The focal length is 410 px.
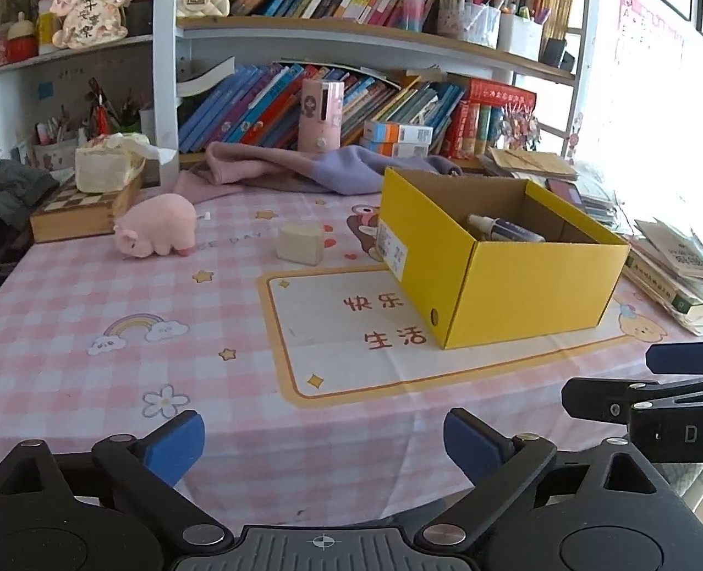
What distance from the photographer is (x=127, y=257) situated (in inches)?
18.89

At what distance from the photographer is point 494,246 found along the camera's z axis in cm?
33.4

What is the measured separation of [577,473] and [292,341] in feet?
1.04

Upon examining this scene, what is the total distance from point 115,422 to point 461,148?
93.6cm

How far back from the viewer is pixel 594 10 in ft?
2.33

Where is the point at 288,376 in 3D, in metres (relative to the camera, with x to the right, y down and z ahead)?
(-0.053, 0.076, 0.337)

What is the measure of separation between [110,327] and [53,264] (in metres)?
0.20

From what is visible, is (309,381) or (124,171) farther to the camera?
(124,171)

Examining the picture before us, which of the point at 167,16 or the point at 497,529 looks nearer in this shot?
the point at 497,529

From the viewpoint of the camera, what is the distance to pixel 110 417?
0.27 metres

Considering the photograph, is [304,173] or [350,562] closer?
[350,562]

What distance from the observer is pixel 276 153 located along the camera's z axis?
0.69 m

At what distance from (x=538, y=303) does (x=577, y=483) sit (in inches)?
13.53

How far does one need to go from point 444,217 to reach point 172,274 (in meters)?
0.31

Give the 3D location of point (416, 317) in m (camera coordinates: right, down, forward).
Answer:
(0.069, 0.033, 0.431)

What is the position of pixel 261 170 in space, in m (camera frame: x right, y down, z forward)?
(-0.156, -0.203, 0.689)

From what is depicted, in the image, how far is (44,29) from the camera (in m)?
0.51

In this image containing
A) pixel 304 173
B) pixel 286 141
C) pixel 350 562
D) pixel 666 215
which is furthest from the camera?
pixel 666 215

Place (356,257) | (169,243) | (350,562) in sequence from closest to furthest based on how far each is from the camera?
(350,562) < (169,243) < (356,257)

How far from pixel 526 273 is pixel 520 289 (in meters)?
0.02

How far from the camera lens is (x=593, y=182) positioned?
2.613 ft

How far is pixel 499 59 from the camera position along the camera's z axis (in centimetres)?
77.3

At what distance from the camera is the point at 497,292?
0.37 meters
